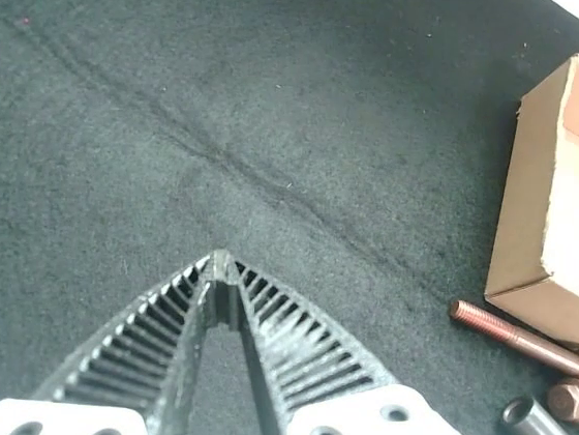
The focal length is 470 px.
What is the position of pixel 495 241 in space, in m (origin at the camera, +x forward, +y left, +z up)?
(0.242, -0.105, -0.012)

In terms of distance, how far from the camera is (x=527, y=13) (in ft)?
1.212

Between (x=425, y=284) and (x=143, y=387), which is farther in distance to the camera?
(x=425, y=284)

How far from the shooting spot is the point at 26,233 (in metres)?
0.177

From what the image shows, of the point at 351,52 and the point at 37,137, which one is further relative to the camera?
the point at 351,52

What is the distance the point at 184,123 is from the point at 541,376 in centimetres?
19.8

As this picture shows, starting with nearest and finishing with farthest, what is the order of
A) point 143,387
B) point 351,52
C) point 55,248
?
1. point 143,387
2. point 55,248
3. point 351,52

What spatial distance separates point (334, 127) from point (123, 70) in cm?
11.2

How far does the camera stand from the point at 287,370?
0.091 meters

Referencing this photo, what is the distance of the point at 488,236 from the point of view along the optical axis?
0.798 feet

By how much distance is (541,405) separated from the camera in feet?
0.666

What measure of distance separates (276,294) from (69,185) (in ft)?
0.407

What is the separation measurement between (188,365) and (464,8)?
0.345m

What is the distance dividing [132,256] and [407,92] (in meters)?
0.188

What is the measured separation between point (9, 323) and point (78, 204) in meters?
0.052

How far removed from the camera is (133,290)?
17.8 cm

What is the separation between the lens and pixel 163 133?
0.218 meters

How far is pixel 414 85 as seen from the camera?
287mm

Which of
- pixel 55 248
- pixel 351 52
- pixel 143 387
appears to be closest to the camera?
pixel 143 387

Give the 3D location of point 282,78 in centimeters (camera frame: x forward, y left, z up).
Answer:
(25.8, 0.4, 7.7)

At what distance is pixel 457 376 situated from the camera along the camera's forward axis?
0.198 m

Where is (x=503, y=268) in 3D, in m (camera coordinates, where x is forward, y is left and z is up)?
(0.223, -0.100, -0.024)
